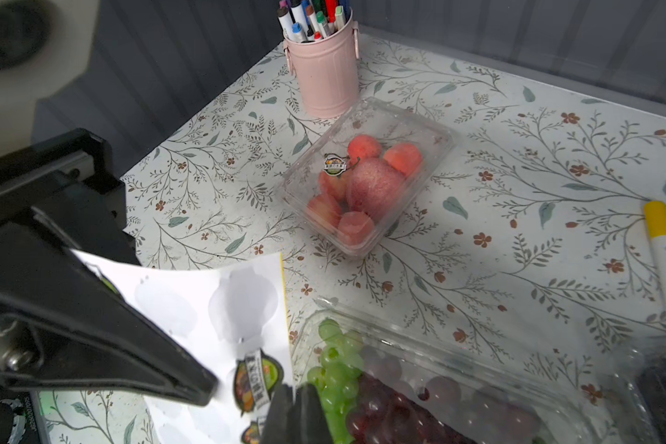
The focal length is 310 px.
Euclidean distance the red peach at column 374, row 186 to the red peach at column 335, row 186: 48 mm.
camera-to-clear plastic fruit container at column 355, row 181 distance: 330 mm.
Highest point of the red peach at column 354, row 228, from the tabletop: 68 mm.
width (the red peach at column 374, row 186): 57 mm.
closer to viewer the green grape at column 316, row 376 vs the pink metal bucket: The green grape.
